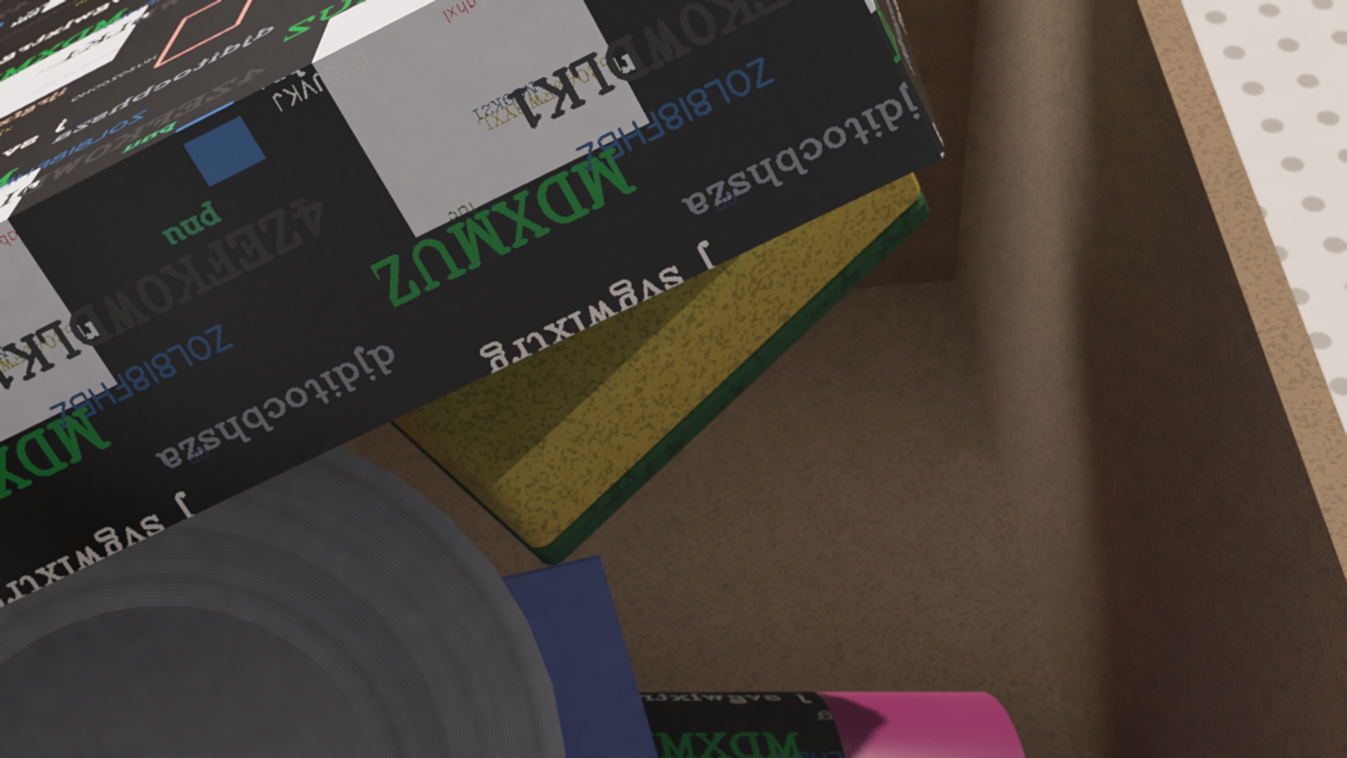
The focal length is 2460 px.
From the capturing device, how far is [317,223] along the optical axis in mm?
345

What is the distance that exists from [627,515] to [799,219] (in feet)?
1.16

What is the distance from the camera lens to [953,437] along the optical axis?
2.329 ft

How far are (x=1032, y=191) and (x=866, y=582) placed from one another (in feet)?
0.40

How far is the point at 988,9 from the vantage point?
2.167 feet

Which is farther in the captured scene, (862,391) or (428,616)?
(862,391)

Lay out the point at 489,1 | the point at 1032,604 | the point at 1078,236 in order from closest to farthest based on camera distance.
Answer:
the point at 489,1 < the point at 1078,236 < the point at 1032,604

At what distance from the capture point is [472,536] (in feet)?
2.26

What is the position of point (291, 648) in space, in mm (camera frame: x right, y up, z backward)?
(-71, -50, -459)

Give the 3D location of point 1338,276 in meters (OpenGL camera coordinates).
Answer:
(0.454, 0.070, -1.679)

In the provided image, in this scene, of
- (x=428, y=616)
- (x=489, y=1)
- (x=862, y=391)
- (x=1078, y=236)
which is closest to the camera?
(x=489, y=1)

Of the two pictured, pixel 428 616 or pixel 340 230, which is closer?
pixel 340 230

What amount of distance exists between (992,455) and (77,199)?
40.4cm

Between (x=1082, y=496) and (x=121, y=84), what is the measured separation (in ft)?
0.94

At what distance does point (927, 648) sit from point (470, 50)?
35.7 cm

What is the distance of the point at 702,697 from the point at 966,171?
0.23 m

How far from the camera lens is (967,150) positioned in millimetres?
712

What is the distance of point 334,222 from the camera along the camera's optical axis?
345mm

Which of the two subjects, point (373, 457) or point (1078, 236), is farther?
point (373, 457)

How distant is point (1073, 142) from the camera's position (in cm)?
57.1

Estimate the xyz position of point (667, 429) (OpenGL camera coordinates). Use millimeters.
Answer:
(-1, -10, -505)

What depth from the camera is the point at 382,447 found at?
0.71 m

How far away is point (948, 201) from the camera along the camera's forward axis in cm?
72.9
